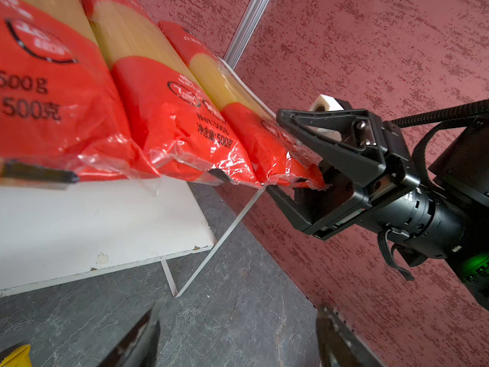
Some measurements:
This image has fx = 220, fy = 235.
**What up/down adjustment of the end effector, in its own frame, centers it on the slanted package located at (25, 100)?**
up 8.2 cm

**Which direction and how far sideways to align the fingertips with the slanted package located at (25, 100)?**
left 6.5 cm

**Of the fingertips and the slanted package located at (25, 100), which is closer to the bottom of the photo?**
the fingertips

